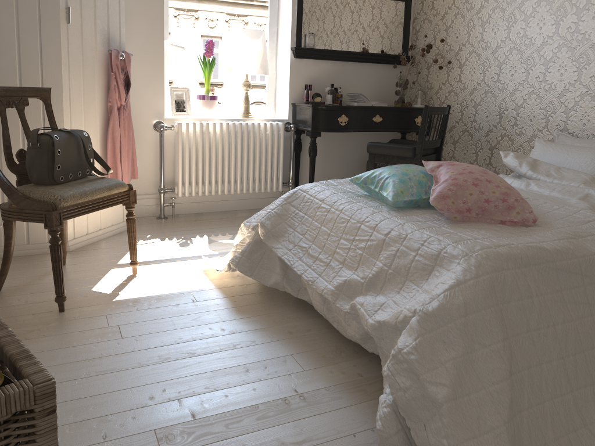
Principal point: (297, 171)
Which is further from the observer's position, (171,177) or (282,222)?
(171,177)

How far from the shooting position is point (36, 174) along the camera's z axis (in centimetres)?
214

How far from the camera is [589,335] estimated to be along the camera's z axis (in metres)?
1.39

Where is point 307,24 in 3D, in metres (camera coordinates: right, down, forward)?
(0.08, -1.13, 3.93)

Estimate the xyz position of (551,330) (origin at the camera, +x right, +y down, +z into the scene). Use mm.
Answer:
(665, 416, 1342)

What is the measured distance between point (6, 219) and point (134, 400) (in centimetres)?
106

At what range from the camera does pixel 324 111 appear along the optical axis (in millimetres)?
3671

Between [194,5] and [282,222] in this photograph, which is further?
[194,5]

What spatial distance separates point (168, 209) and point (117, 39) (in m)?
1.24

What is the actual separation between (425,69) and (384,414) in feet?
11.2

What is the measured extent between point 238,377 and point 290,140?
2544 mm

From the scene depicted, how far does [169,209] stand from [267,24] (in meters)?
1.64

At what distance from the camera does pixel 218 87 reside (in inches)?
156

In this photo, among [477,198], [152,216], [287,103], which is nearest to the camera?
[477,198]

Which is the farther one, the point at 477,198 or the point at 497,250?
the point at 477,198

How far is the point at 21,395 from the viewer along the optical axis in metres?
0.64

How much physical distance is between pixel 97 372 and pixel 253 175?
7.29 ft

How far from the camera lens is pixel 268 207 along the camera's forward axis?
2.36 metres

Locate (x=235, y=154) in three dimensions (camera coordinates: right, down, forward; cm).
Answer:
(-45, -12, 376)

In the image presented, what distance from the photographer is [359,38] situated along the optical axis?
414 cm

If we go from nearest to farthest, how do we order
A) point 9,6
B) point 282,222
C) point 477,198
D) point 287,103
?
point 477,198, point 282,222, point 9,6, point 287,103

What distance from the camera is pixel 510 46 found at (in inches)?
135

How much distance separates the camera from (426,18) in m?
4.18
